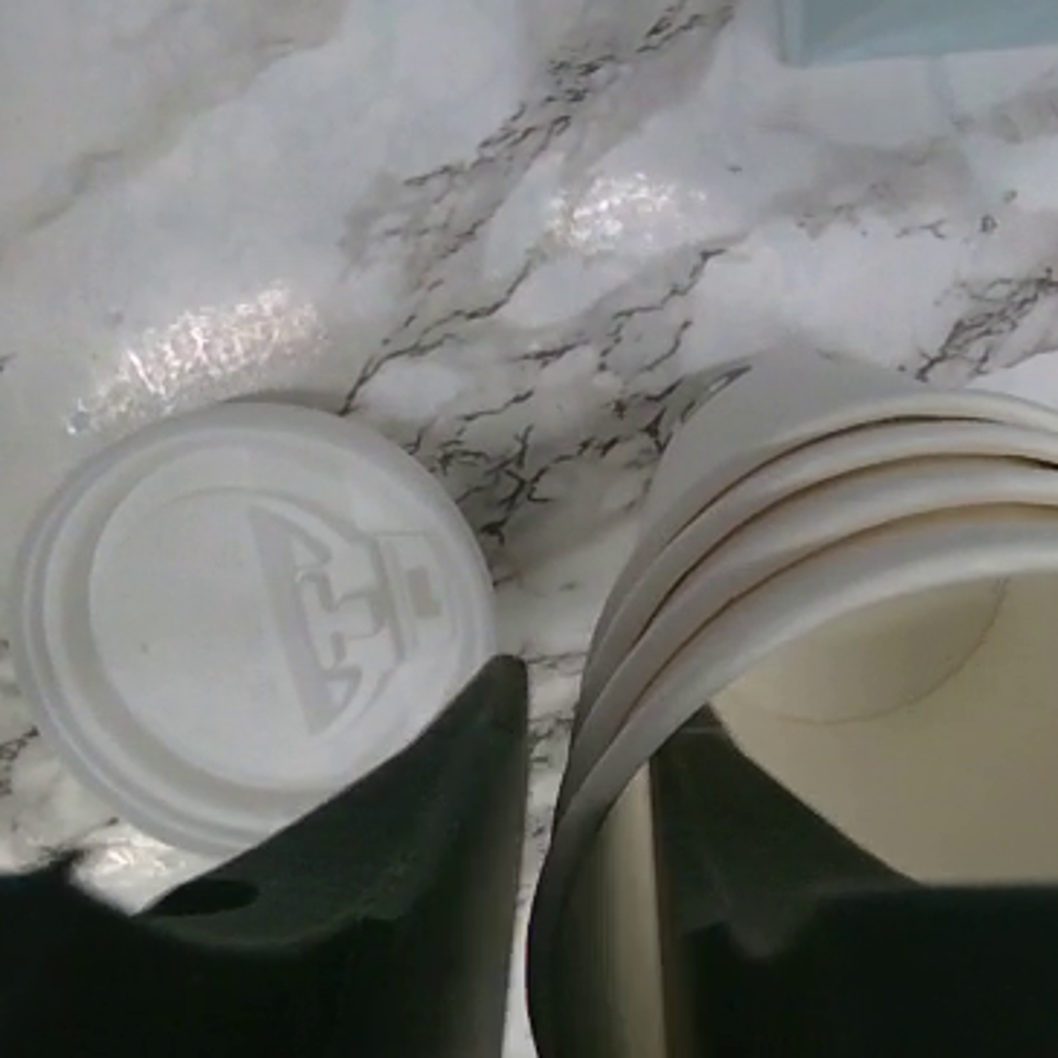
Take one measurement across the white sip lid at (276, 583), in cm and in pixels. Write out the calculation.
Actual size ≈ 9.4 cm
Opposite edges: (45, 738), (433, 479)
Size in pixels = √((433 - 45)² + (738 - 479)²) = 467 px
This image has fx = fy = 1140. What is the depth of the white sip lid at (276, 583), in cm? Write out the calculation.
Distance = focal length × actual size / size in pixels = 1140 × 9.4 / 467 = 22.9 cm
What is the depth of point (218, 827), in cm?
23.6
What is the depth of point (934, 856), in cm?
17.9
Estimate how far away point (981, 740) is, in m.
0.196
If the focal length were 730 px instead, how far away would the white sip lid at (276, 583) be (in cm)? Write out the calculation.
Distance = focal length × actual size / size in pixels = 730 × 9.4 / 467 = 14.7 cm
